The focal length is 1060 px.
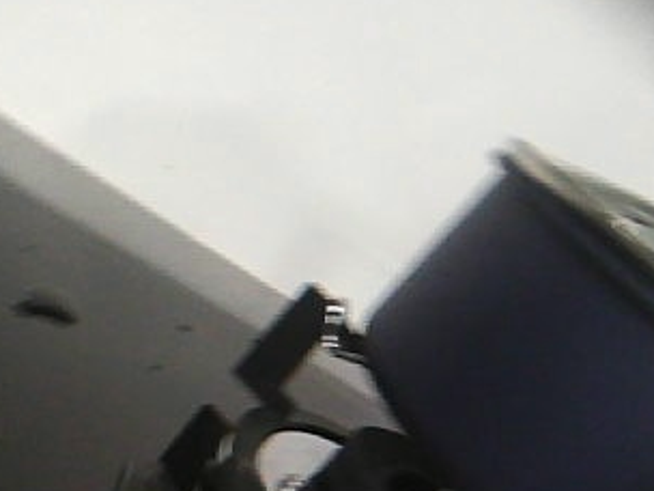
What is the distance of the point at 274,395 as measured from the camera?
1.466 feet

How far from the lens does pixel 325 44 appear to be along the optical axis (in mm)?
573

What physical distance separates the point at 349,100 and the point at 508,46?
0.092 meters

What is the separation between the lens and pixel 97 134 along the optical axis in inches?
22.16

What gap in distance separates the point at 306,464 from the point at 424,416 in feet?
0.333

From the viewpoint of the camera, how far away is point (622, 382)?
31.0 cm

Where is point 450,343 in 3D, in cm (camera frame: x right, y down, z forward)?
(3.8, 3.1, 34.3)

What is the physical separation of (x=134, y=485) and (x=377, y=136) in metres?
0.510

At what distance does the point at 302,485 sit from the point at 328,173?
24.2 cm

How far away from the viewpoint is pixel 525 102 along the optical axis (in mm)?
617

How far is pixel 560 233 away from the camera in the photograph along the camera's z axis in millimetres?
323

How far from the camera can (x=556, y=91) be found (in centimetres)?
61.9

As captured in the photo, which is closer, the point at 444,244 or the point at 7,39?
the point at 444,244

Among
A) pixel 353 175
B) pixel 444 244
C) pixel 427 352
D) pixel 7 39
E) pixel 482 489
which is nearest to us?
pixel 482 489

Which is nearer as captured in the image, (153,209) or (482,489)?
(482,489)

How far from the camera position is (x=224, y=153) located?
58.6 cm

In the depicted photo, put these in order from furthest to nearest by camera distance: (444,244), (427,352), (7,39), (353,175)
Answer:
(353,175) > (7,39) > (444,244) > (427,352)

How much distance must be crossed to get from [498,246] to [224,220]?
285 mm

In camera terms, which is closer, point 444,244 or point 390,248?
point 444,244

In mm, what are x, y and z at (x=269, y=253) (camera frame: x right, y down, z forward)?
(-33, 4, 619)

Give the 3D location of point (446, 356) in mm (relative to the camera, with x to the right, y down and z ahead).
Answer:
(37, 35, 342)

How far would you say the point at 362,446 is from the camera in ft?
1.319

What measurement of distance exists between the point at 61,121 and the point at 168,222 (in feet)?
0.270
